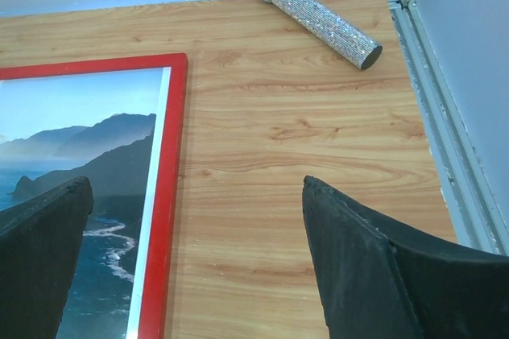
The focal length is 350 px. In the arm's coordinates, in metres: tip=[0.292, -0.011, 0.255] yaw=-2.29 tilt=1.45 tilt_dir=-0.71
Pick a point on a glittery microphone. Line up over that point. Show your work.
Glittery microphone: at (351, 43)
Where the gripper would land: (233, 289)
Error right in the picture: about 0.172 m
Error up in the picture: about 0.291 m
Picture right, in the arm's axes = (cos(yaw), sin(yaw)) = (cos(-2.29), sin(-2.29)) = (-0.659, -0.752)
Picture up, in the arm's axes = (-sin(yaw), cos(yaw)) = (0.752, -0.659)
Move = error right * picture right + error up * picture up = 0.172 * (-0.659, -0.752) + 0.291 * (0.752, -0.659) = (0.105, -0.321) m
Target = tip + move = (0.292, -0.011) + (0.105, -0.321) = (0.397, -0.332) m
Distance to move = sqrt(0.105^2 + (-0.321)^2) = 0.338 m
Lined up already (within 0.02 m)? 0.338 >= 0.02, so no
